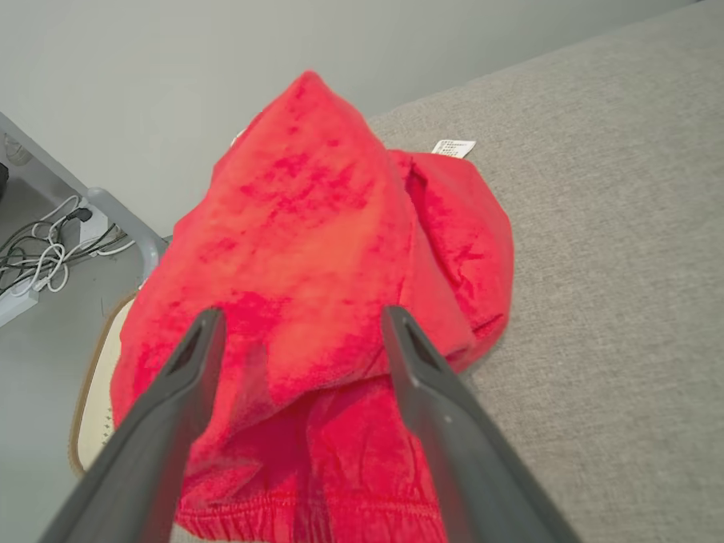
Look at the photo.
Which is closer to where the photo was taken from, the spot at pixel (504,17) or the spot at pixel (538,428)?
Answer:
the spot at pixel (538,428)
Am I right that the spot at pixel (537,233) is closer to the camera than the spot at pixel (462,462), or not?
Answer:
no
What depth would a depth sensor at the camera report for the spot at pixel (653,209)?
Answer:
22.4 centimeters
